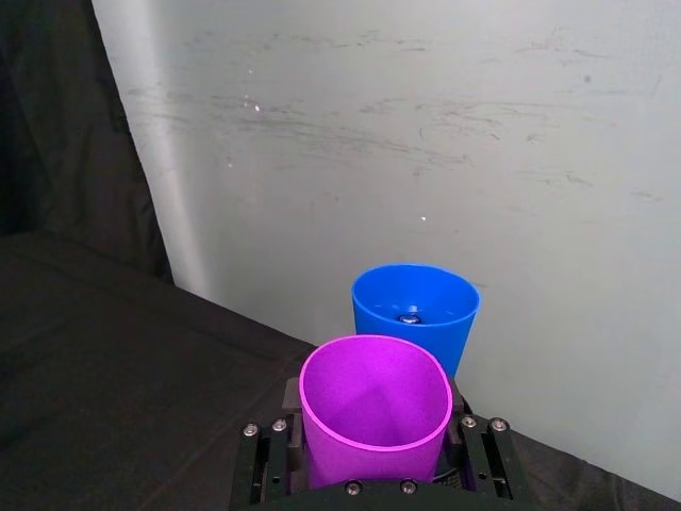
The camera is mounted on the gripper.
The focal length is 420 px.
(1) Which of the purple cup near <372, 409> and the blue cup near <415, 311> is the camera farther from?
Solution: The blue cup
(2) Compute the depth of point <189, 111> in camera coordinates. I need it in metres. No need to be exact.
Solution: 0.83 m
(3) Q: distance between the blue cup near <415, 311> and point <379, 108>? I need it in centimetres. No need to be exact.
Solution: 45 cm
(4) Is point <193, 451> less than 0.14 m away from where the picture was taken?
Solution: No
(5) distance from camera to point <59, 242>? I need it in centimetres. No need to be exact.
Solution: 68 cm
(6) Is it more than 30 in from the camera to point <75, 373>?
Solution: No
